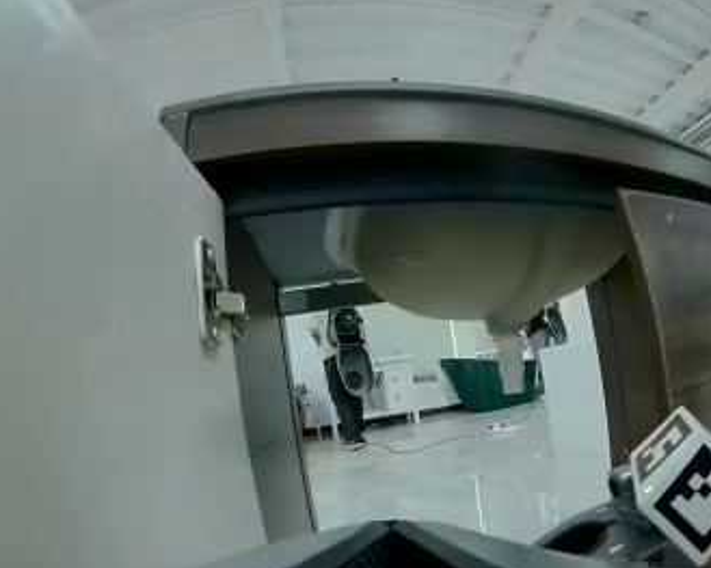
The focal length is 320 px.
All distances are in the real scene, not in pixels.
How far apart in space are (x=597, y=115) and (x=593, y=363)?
150.2 centimetres

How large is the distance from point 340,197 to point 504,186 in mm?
138

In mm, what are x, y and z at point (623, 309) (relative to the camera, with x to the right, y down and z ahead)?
(642, 32, 645)

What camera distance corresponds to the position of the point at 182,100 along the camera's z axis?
247.9 cm

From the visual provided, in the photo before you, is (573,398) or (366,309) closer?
(573,398)

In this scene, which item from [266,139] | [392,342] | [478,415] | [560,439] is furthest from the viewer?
[392,342]

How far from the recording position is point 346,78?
260.0cm

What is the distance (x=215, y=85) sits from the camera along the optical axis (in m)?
2.434

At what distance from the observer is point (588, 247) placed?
36.0 centimetres

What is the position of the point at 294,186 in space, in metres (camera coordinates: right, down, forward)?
(-0.045, -0.073, 0.246)

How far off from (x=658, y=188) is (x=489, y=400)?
11.630 ft

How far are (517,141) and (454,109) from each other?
0.191 feet

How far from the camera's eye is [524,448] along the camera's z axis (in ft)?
5.438

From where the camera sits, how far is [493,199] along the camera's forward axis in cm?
26.7

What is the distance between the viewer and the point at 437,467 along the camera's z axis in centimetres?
163.0

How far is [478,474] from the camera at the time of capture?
4.556 ft

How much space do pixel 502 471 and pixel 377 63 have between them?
117.53 inches

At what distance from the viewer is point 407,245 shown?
37.4 centimetres

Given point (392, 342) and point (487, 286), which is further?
point (392, 342)

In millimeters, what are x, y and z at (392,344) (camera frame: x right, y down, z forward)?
(494, 805, 4311)

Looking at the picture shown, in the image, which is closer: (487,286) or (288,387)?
(487,286)

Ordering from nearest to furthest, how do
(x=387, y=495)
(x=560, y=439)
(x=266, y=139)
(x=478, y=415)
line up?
(x=266, y=139) → (x=387, y=495) → (x=560, y=439) → (x=478, y=415)

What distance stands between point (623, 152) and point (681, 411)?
25.7 cm
